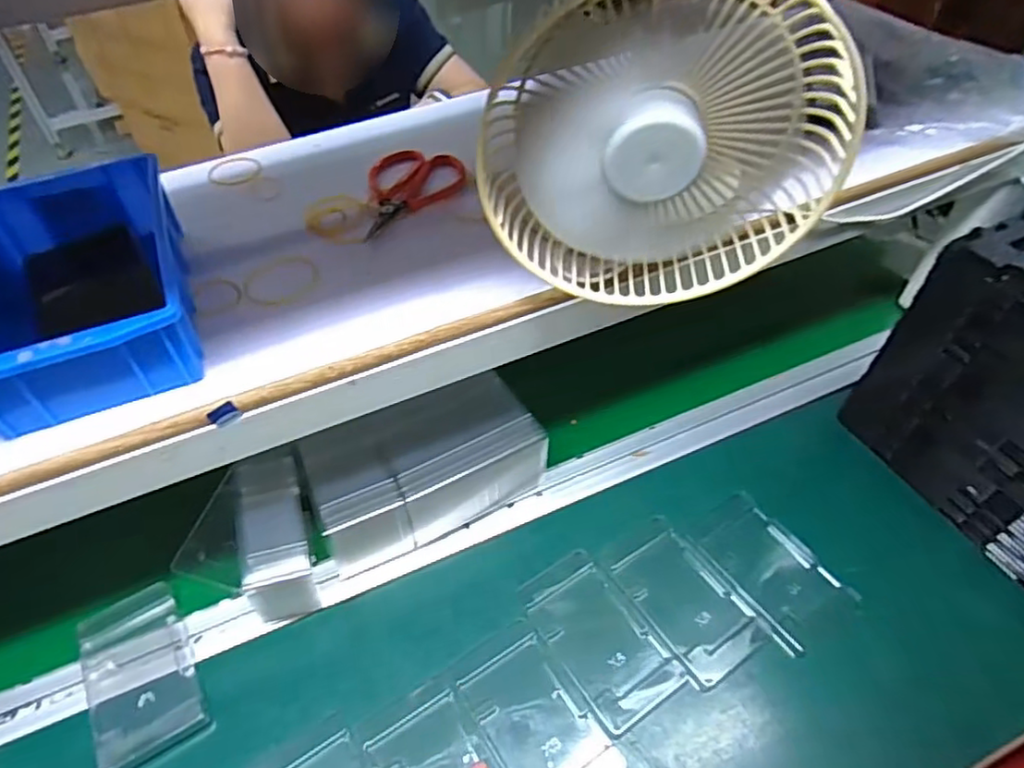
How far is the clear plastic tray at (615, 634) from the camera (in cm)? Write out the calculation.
Edges: (544, 571), (654, 710)
Real size ≈ 14.2 cm
Size in the image = √((654 - 544)² + (710 - 571)²) = 177 px
Focal length ≈ 630 px
Distance = focal length · real size / size in the image = 630 · 14.2 / 177 = 50.5 cm
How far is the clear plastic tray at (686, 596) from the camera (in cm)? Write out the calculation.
Edges: (633, 536), (741, 666)
Real size ≈ 13.9 cm
Size in the image = √((741 - 633)² + (666 - 536)²) = 169 px
Distance = focal length · real size / size in the image = 630 · 13.9 / 169 = 51.8 cm
